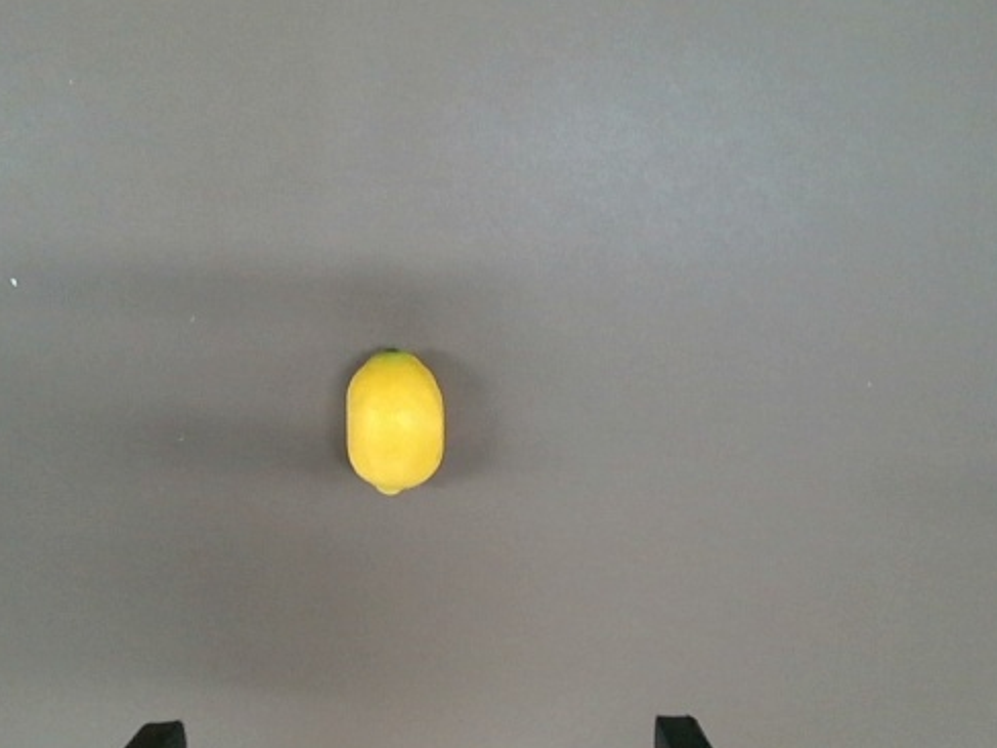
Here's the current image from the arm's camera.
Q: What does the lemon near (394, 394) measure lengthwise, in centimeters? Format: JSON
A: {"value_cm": 8.8}
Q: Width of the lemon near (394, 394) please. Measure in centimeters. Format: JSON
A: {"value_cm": 5.9}
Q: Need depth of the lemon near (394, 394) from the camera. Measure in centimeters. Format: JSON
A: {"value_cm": 47.4}
